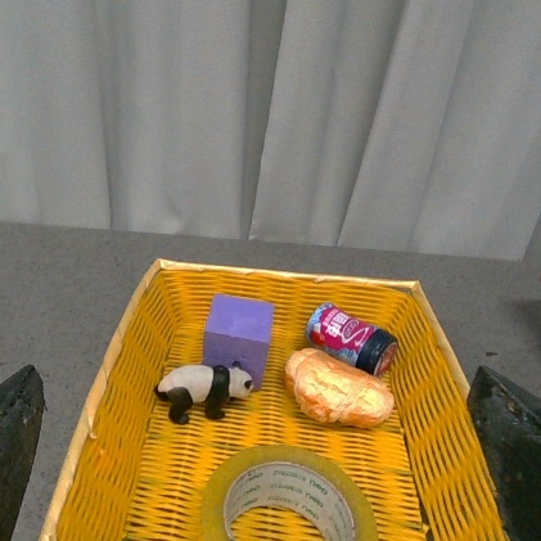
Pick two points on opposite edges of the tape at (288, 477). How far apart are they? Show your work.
True size ≈ 11.1 cm
Edges: (202, 517), (374, 517)
Size in the image = 374 - 202 = 172 px
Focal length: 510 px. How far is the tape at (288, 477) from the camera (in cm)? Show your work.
Depth = focal length × true size / size in the image = 510 × 11.1 / 172 = 32.9 cm
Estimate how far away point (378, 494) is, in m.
0.393
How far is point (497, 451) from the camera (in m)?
0.090
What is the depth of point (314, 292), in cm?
54.5
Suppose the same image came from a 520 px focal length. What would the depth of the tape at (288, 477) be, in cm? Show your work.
Depth = focal length × true size / size in the image = 520 × 11.1 / 172 = 33.6 cm
